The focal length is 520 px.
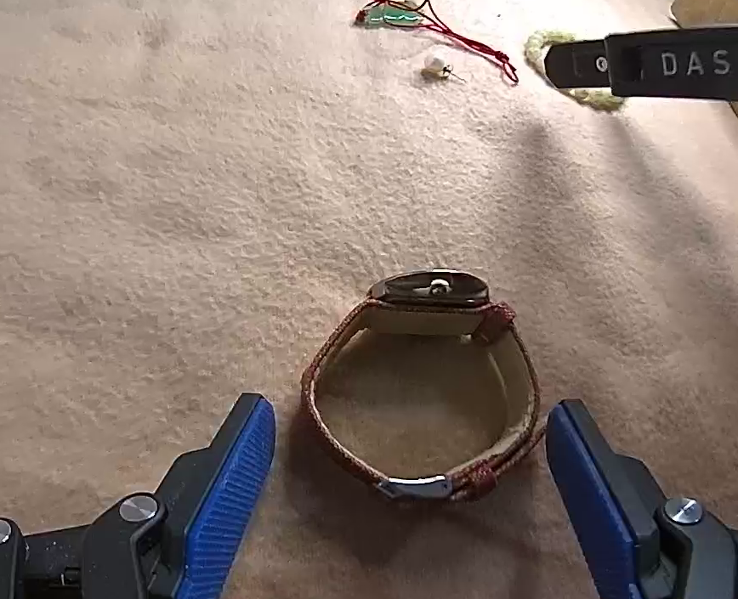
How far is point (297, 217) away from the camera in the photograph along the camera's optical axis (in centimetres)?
15.7

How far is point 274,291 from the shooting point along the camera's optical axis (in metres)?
0.144

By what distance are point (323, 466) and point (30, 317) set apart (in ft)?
0.300

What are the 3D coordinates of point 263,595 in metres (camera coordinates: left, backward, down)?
(0.026, -0.109, 0.070)

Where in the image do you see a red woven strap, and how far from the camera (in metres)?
(424, 391), 0.140 metres

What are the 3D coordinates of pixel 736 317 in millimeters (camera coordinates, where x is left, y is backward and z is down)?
(-149, -176, 9)

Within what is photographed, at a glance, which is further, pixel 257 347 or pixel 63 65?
pixel 63 65

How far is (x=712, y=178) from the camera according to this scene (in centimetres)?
21.4

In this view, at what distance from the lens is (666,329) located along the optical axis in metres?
0.165

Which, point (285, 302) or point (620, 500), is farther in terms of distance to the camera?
point (285, 302)

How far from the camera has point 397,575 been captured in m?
0.117

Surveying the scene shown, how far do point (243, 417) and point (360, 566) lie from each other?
0.047 metres

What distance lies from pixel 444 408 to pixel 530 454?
28mm

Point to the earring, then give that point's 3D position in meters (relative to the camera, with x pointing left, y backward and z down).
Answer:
(435, 70), at (-0.026, -0.199, -0.094)

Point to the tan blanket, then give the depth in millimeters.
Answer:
(65, 161), 149 millimeters

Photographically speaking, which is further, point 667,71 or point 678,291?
point 678,291

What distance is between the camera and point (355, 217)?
16.1cm

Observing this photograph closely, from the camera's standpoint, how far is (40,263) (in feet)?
0.436

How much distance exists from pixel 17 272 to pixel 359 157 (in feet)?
0.384

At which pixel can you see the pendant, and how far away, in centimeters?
(397,14), 21.7 centimeters

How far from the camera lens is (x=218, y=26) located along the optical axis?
0.192 metres
